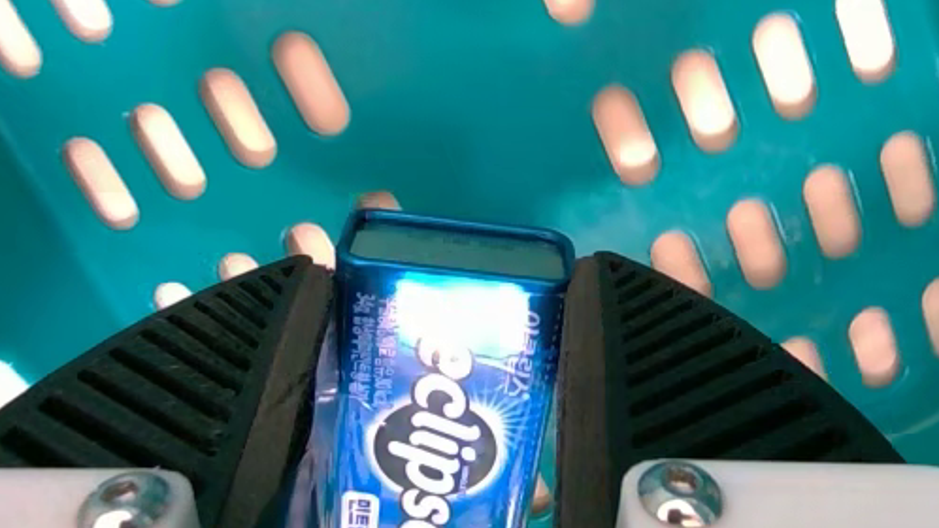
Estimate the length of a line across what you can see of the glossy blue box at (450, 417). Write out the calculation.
Actual size ≈ 3.5 cm
Edges: (338, 404), (544, 429)
Size in the image = sqrt((544 - 338)^2 + (429 - 404)^2) = 208 px
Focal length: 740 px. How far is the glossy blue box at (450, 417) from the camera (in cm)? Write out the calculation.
Distance from the camera = focal length * actual size / size in the image = 740 * 3.5 / 208 = 12.5 cm
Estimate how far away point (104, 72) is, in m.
0.153
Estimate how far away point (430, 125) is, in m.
0.157
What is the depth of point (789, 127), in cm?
15.9
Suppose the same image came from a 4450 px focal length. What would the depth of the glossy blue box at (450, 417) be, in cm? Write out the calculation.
Distance from the camera = focal length * actual size / size in the image = 4450 * 3.5 / 208 = 74.9 cm
